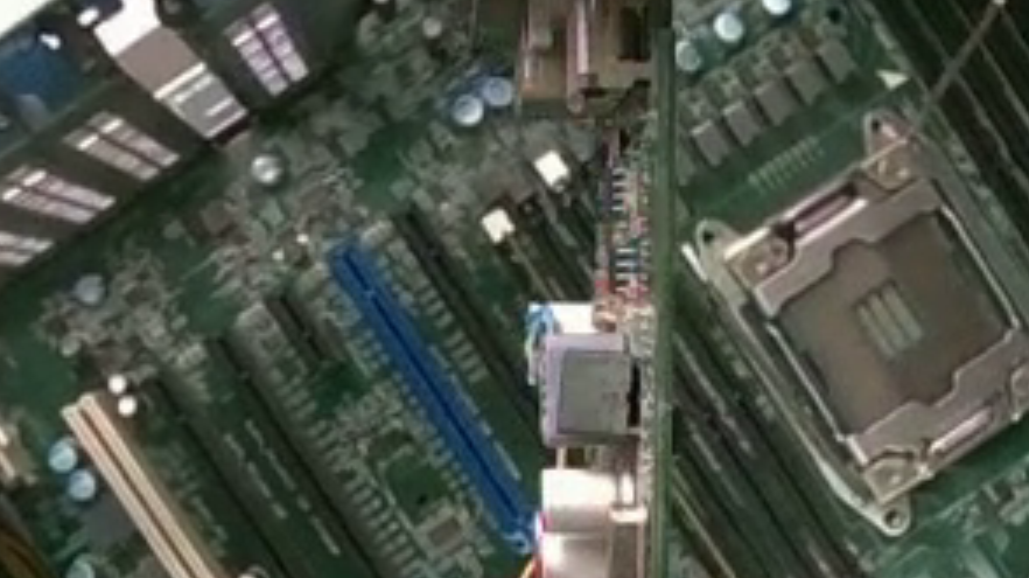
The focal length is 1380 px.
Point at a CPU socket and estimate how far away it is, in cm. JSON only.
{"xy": [897, 338], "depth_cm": 38.3}
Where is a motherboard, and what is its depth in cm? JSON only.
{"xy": [992, 530], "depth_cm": 38.6}
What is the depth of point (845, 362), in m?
0.381
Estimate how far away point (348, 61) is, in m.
0.379
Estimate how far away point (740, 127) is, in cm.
37.6
